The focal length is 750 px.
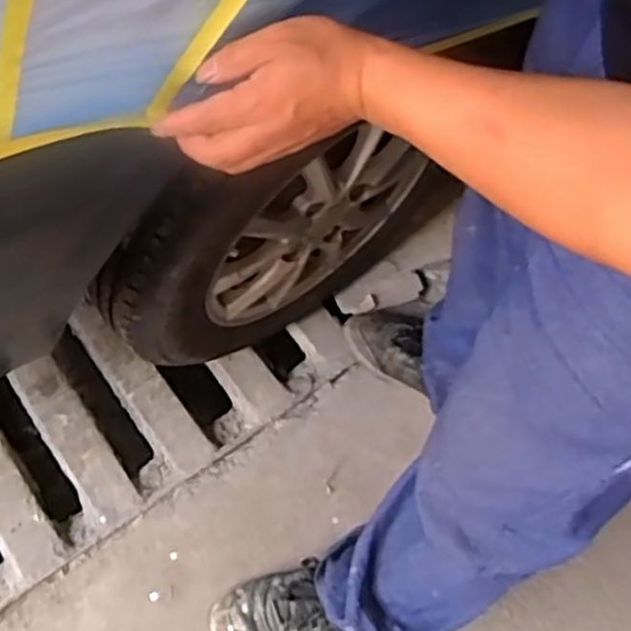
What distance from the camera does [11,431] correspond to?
1210 millimetres

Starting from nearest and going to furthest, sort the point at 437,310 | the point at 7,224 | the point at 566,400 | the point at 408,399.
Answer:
the point at 7,224 → the point at 566,400 → the point at 437,310 → the point at 408,399

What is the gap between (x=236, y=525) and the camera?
1.051 m

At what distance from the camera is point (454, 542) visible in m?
0.745

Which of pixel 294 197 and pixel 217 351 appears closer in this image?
pixel 294 197

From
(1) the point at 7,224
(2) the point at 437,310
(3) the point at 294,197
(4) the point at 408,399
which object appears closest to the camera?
(1) the point at 7,224

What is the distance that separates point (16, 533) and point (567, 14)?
2.917 feet

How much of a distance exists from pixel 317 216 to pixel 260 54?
1.610 ft

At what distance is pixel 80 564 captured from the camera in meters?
0.990

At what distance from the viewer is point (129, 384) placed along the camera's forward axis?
1.118 meters

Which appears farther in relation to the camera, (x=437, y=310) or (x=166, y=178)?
(x=437, y=310)

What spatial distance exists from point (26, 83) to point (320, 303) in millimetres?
841

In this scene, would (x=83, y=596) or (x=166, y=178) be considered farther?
(x=83, y=596)

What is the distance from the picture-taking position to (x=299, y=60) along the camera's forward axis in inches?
17.25

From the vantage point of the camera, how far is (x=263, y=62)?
1.463 feet

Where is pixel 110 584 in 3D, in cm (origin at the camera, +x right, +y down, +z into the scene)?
(-26.7, 34.6, 98.2)

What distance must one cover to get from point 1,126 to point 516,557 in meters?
0.582

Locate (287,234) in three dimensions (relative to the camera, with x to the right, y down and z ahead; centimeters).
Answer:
(-3.5, -9.7, 89.0)

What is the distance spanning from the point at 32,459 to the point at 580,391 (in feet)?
3.004

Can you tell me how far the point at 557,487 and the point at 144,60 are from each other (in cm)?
44.9

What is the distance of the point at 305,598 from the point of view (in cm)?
95.0

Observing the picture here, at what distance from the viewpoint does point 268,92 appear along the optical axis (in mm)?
440

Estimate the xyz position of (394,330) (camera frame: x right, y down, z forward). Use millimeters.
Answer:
(119, 21, 1186)
